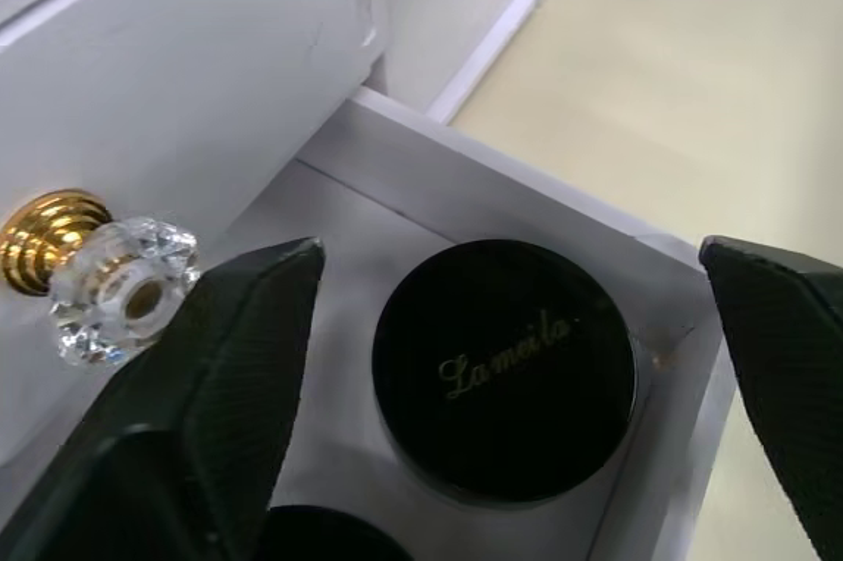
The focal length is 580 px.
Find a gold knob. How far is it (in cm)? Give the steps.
Position in the image: (56, 241)
Edge pixels: (6, 281), (83, 191)
Apparent size = √((83 − 6)² + (281 − 191)²) = 118 px
Real size ≈ 1.3 cm
Depth = focal length × real size ÷ apparent size = 580 × 1.3 ÷ 118 = 6.4 cm
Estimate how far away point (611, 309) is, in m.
0.11
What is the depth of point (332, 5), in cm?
10.3
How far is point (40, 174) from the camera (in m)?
0.06
